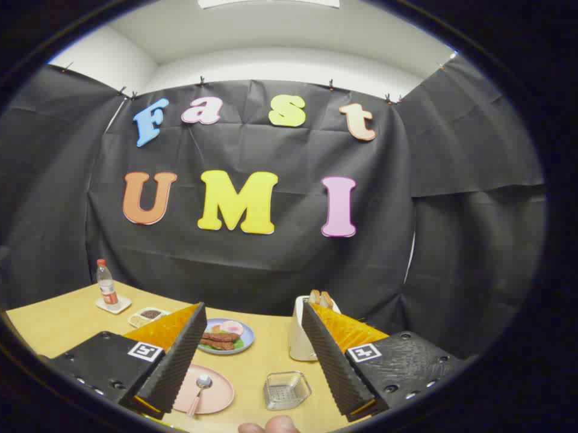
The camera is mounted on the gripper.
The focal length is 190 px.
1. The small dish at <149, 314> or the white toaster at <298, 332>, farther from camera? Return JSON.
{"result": "small dish"}
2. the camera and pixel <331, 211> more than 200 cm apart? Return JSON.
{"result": false}
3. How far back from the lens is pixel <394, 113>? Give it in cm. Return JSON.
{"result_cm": 80}
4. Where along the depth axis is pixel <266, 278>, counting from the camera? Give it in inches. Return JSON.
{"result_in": 31}
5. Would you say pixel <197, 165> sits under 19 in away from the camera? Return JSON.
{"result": false}
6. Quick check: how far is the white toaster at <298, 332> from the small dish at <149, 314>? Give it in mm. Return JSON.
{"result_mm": 507}
